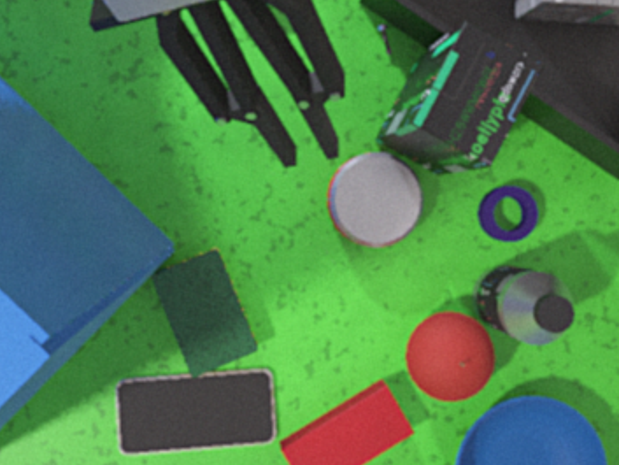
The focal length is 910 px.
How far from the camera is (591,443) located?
838mm

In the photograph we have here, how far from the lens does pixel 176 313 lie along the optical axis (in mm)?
801

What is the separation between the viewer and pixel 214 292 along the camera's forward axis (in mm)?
803

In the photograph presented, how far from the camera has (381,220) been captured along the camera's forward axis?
81.1 cm

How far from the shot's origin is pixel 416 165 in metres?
0.848

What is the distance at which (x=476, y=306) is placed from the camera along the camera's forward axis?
84.6 cm

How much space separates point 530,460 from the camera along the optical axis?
86.2 centimetres

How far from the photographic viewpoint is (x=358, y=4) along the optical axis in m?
0.839
